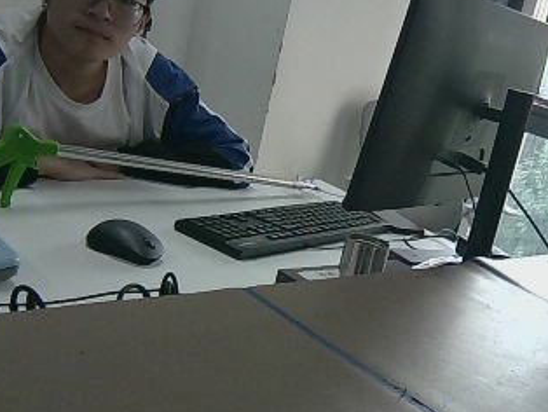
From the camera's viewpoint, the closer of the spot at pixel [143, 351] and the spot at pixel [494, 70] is the spot at pixel [143, 351].
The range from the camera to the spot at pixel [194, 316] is 734 mm.
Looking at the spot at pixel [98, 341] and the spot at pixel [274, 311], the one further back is the spot at pixel [274, 311].
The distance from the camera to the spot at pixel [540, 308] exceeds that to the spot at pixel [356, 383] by 304 mm.
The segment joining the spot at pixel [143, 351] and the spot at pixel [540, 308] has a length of 539 mm.
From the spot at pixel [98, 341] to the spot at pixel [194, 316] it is 106 mm.
